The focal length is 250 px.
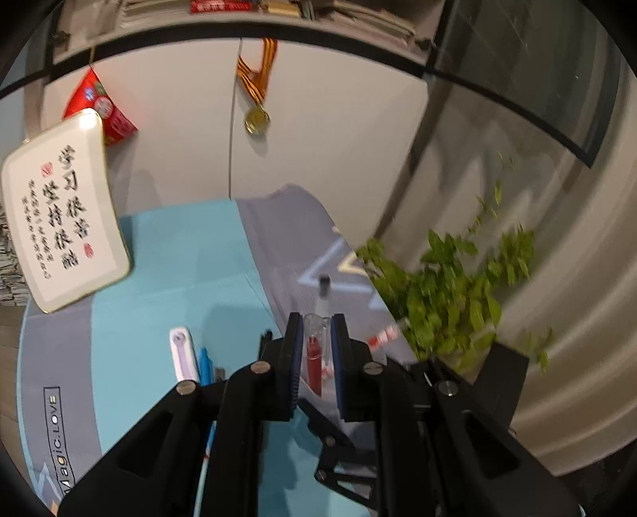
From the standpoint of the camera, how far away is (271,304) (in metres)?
0.298

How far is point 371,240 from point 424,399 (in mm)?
603

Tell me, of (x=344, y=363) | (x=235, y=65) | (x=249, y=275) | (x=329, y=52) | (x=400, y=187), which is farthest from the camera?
(x=400, y=187)

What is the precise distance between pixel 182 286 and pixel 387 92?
64.7 cm

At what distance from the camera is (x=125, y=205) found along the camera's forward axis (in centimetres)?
48.9

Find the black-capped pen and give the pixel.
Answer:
[325,284]

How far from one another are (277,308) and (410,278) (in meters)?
0.330

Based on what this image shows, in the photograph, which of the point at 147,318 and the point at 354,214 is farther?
the point at 354,214

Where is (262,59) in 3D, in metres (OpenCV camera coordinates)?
(-0.122, -0.426, 0.377)

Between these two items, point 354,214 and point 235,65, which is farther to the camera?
point 354,214

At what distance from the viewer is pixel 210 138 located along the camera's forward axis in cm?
47.7

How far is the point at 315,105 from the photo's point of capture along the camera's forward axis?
19.84 inches

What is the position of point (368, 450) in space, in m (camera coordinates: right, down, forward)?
(0.033, 0.132, 0.128)

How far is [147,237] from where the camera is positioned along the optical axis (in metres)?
0.322

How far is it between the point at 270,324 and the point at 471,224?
0.643 m

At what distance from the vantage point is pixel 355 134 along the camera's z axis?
59.7cm

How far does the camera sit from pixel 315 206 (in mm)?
466

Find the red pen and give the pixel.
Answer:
[315, 358]

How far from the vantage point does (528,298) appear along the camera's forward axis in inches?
18.05
